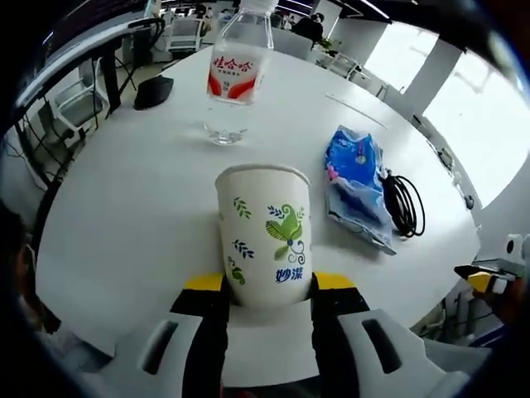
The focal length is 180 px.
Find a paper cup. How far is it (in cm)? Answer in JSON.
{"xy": [263, 198], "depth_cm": 9.4}
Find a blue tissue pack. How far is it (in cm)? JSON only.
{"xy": [354, 155], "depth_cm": 23.0}
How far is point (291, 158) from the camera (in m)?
0.22
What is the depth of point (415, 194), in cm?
30.5
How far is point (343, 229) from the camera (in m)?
0.18
